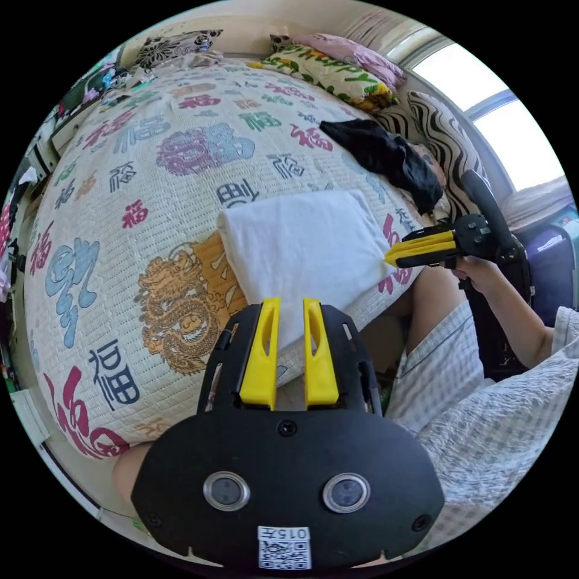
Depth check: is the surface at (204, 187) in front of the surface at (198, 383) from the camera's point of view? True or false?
False.

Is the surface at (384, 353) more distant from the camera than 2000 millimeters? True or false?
False.

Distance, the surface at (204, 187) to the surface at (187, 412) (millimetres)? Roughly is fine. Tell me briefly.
I get 298 millimeters.

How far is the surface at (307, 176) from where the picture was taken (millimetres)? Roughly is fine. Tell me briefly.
That's 260 millimeters.

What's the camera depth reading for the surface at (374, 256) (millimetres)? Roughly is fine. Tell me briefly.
It's about 266 millimeters away.

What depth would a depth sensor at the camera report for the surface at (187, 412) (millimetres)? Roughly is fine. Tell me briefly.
It's 149 millimeters away.

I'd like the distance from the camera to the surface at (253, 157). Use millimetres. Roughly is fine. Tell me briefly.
Maybe 227 millimeters.

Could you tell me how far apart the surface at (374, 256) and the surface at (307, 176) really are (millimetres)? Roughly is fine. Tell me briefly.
I get 185 millimeters.

